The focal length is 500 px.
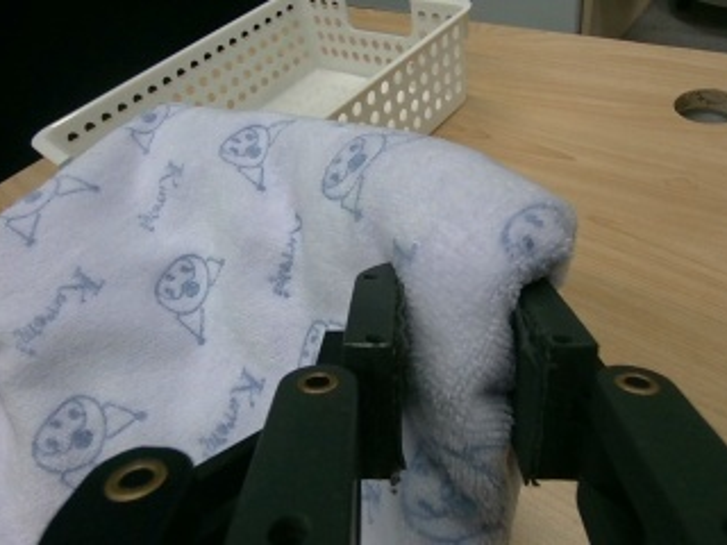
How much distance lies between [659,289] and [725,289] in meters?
0.033

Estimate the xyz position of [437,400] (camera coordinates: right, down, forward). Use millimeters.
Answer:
(14, 23, 89)

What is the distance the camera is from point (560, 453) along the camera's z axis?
3.05 inches

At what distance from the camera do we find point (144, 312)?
5.77 inches

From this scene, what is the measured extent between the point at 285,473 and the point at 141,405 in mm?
93

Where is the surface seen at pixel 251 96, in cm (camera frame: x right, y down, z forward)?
(-10.9, -17.3, 49.6)

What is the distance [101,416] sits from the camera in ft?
0.431

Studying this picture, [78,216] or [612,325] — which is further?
[612,325]

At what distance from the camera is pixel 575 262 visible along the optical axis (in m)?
0.289

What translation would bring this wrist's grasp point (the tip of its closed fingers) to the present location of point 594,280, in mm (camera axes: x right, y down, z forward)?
(116, -2, 166)

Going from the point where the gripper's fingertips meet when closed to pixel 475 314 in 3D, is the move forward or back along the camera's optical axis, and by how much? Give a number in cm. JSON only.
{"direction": "back", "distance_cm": 2.4}

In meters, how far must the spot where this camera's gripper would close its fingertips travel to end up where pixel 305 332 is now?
0.035

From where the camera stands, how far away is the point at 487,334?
0.087 meters

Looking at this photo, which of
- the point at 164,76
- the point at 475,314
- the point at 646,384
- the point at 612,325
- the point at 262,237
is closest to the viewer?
the point at 646,384

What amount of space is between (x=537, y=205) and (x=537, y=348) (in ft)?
0.099

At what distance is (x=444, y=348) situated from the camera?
89 mm

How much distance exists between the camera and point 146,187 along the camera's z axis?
0.579 ft

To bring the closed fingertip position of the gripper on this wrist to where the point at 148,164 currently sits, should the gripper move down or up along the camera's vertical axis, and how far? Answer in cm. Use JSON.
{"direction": "up", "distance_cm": 4.5}

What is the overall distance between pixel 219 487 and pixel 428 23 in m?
0.424

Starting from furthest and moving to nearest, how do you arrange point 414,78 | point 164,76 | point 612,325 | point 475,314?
point 164,76 → point 414,78 → point 612,325 → point 475,314

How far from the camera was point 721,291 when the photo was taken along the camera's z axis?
0.827ft

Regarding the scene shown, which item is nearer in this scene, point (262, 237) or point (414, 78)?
point (262, 237)

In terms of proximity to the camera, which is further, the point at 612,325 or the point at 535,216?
the point at 612,325

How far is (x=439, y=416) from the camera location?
3.47 inches

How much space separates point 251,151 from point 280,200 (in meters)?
0.030

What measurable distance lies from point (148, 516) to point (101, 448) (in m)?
0.086

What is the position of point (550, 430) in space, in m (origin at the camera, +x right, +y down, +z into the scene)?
(0.030, 0.025, 0.076)
